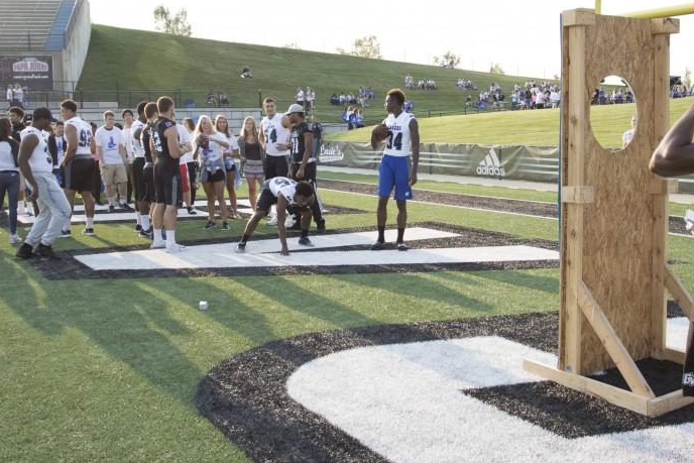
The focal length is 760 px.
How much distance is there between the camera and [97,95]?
48.3 metres

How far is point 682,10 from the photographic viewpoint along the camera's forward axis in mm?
5574

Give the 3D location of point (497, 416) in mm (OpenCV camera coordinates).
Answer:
(843, 1028, 4265)

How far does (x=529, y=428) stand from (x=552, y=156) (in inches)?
705

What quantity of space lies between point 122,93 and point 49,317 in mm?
46165

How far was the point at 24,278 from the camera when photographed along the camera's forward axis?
27.6ft

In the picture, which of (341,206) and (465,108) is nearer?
(341,206)

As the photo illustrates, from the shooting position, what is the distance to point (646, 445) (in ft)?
12.6

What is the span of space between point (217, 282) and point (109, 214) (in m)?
7.65

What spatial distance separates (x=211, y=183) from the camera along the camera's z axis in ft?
40.1

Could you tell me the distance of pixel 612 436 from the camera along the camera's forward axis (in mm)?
3959

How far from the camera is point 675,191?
517 cm

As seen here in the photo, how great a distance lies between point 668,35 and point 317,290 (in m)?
4.06

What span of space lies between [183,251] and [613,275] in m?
6.54

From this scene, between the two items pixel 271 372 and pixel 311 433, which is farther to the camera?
pixel 271 372

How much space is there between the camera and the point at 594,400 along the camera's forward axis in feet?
14.7

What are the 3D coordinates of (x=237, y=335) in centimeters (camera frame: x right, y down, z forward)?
(-85, 80, 597)

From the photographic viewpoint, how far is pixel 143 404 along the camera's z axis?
4.51m

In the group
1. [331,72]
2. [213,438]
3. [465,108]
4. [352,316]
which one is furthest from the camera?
[331,72]

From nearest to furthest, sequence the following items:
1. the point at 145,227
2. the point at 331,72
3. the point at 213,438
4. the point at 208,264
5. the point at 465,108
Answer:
the point at 213,438 < the point at 208,264 < the point at 145,227 < the point at 465,108 < the point at 331,72

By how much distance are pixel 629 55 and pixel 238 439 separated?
328cm

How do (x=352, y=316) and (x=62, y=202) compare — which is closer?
(x=352, y=316)

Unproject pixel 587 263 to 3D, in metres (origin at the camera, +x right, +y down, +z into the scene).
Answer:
(1.48, 0.20, 4.63)
